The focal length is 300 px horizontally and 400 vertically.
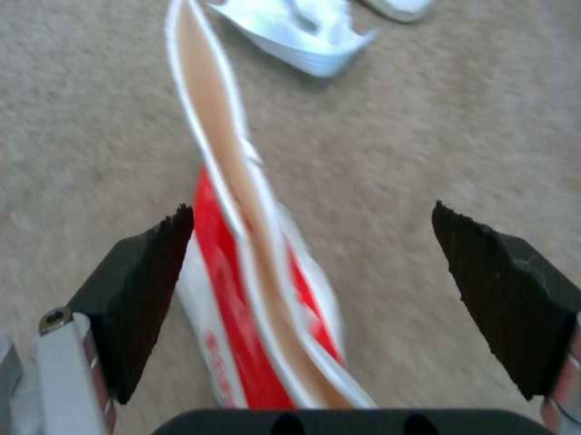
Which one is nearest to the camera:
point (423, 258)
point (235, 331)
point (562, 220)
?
point (235, 331)

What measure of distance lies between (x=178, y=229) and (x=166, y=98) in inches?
4.47

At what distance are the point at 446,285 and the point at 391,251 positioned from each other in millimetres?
49

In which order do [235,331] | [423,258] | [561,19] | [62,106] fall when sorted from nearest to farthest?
[235,331] < [62,106] < [423,258] < [561,19]

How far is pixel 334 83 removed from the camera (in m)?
0.25

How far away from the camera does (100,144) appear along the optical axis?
17.4 cm

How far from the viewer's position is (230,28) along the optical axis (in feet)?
0.77

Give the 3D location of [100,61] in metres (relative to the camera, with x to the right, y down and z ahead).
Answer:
(-0.124, -0.076, 0.191)

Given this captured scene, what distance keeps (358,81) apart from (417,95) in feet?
0.21

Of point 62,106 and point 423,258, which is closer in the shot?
point 62,106

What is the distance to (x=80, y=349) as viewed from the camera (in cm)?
6.3

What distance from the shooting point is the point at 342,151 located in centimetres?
23.0

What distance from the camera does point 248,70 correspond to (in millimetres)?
226

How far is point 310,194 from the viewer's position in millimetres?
208

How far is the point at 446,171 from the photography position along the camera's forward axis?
0.26m

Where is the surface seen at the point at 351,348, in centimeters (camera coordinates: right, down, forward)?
(3.8, 6.1, 18.2)

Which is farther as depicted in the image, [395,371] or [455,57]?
[455,57]

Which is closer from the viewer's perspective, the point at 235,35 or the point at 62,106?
the point at 62,106

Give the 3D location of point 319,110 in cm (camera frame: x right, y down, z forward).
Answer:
(2.3, -6.5, 23.6)

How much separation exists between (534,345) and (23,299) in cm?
20.2

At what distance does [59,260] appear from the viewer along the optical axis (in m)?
0.15

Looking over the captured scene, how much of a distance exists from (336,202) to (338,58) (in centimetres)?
8.7

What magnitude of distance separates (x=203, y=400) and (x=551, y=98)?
46.4 cm
